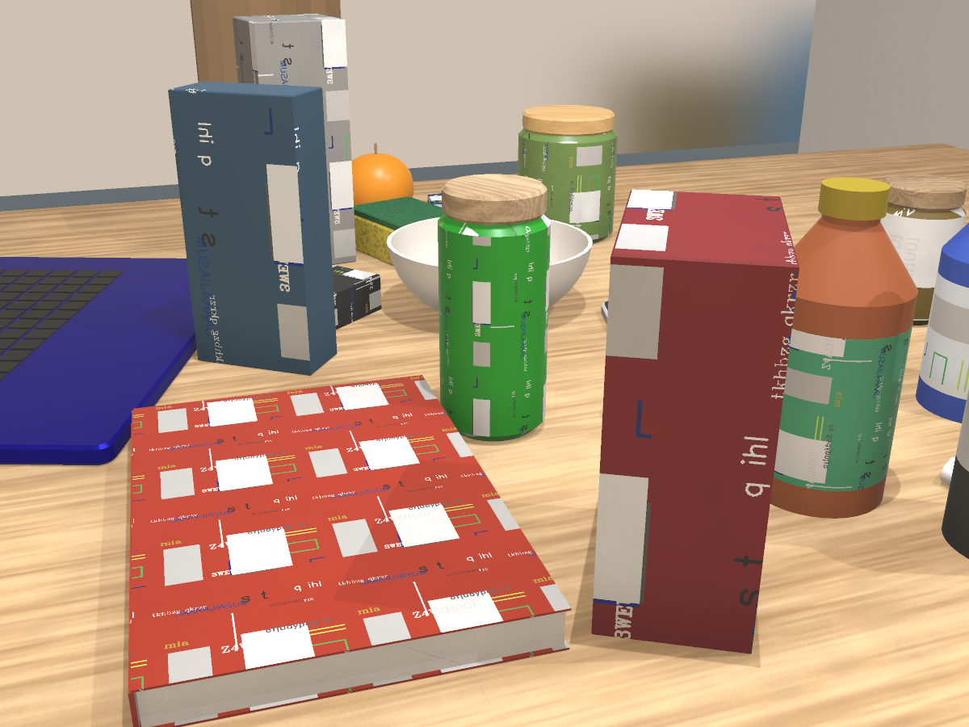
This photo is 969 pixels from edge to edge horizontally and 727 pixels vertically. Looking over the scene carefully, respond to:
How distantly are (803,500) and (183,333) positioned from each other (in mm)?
417

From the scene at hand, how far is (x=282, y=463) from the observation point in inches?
20.19

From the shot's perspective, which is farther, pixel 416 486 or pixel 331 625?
pixel 416 486

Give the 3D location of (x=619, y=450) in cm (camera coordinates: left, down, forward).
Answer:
(-5.0, 3.2, 38.6)

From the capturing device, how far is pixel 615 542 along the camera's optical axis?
0.40 metres

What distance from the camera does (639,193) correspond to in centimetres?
44.2

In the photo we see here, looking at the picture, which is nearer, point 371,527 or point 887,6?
point 371,527

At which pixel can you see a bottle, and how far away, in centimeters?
(844, 357), 47.2 centimeters

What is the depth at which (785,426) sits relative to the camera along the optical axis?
0.50m

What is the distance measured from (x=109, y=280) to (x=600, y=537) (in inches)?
21.13

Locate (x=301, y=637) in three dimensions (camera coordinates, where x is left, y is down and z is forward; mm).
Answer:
(68, 102, 386)

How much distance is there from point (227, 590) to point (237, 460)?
4.43 inches

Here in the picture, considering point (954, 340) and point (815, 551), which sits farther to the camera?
point (954, 340)

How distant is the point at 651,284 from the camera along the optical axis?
35.9 cm

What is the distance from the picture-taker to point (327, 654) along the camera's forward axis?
0.38 metres

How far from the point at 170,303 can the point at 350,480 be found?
0.32 m

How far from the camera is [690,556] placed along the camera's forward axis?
39.7cm

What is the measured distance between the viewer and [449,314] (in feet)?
1.82
